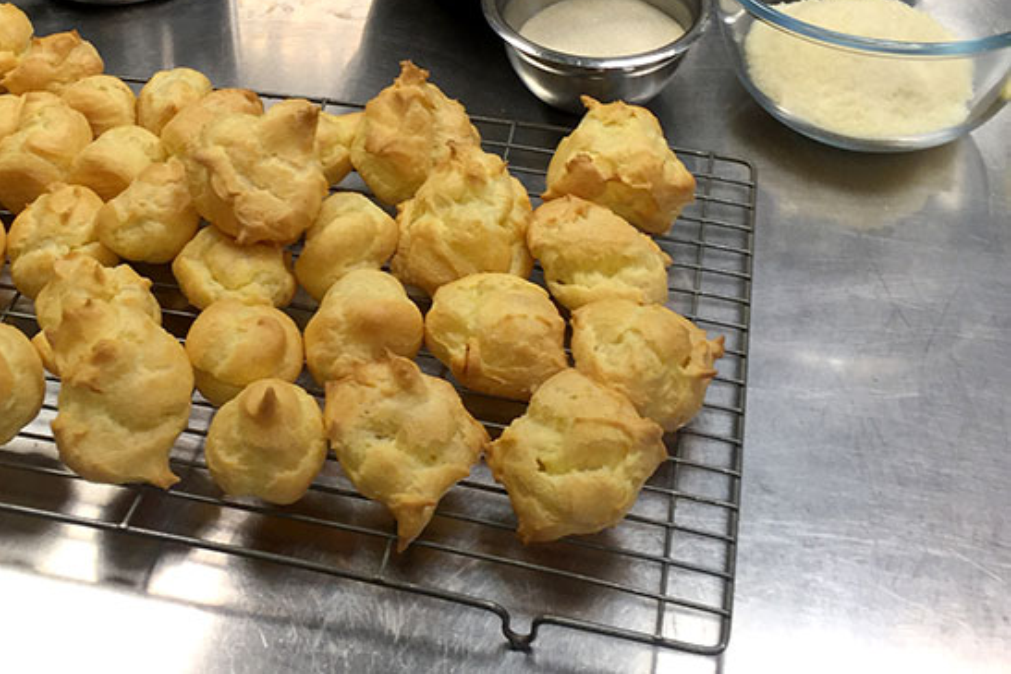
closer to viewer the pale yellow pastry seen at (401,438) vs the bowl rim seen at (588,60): The pale yellow pastry.
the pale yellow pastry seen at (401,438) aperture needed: 5.7 centimetres.
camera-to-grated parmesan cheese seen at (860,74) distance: 87.8 centimetres.
